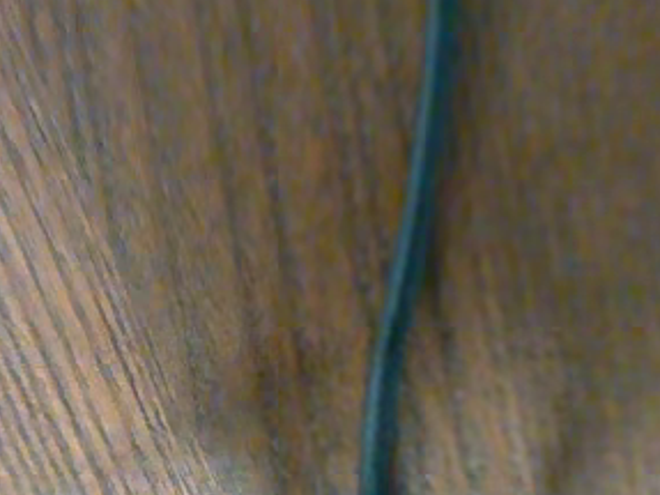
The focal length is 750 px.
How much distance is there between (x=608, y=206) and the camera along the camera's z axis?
9.5cm

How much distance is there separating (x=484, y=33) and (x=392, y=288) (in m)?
0.034

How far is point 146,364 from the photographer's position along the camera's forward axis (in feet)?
0.326

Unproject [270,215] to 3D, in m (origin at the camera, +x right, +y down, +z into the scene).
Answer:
(-0.007, -0.004, 0.097)

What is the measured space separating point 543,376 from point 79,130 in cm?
6.7

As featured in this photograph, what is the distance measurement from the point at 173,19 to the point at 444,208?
4.0 cm

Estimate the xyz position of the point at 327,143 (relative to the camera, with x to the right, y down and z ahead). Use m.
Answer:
(0.000, -0.013, 0.096)

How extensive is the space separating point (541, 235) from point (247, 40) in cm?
4.4

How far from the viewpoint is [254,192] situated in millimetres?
97

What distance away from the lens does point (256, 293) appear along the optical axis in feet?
0.321

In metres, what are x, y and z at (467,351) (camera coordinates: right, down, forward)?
(0.019, 0.014, 0.098)

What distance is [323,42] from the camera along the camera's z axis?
9.5cm

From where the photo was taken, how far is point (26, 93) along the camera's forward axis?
9.6 centimetres

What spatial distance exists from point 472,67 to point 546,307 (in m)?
0.032

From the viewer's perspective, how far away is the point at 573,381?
0.098 meters

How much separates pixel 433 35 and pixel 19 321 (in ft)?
0.207

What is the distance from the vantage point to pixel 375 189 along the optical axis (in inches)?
3.77

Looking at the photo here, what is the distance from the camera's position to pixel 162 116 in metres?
0.096
